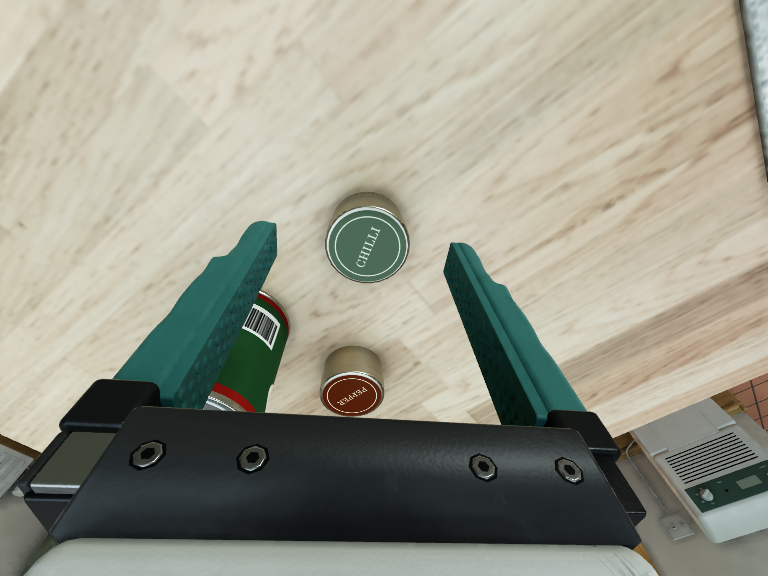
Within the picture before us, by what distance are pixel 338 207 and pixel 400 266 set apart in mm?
59

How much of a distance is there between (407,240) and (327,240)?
52 millimetres

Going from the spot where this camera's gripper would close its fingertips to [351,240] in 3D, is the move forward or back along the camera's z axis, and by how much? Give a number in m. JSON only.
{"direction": "forward", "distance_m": 0.057}

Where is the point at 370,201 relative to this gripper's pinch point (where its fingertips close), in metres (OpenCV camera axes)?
(0.001, -0.036, 0.054)

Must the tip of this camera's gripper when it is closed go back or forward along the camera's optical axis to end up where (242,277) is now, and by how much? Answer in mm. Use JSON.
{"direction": "back", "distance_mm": 51}

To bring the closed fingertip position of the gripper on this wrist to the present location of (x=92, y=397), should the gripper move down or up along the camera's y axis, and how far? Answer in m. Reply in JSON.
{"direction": "down", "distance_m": 0.040}

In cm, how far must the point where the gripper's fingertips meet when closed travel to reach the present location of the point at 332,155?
9.5

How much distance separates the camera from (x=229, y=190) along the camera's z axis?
238 millimetres

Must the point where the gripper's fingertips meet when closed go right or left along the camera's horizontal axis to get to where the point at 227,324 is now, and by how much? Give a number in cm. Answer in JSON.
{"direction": "left", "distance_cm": 3.6}

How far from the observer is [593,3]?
194 millimetres

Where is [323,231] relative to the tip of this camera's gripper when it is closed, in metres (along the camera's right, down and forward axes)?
(-0.035, -0.023, 0.089)

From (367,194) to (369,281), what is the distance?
59 millimetres

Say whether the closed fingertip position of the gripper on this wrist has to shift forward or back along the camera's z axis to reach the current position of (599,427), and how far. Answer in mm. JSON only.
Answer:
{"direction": "back", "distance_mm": 88}

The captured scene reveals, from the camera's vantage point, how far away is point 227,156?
0.226 meters

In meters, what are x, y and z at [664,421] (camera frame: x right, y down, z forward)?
(1.228, 0.585, 1.525)

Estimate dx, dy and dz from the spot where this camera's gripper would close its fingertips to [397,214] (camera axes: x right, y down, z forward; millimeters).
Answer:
(18, -28, 56)

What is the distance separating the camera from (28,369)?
31.0 cm

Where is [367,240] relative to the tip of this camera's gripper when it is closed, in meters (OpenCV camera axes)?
(-0.001, -0.012, 0.057)

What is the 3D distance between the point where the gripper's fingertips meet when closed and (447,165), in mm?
108

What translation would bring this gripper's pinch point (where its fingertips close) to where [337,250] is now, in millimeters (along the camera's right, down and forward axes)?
(-21, -6, 60)
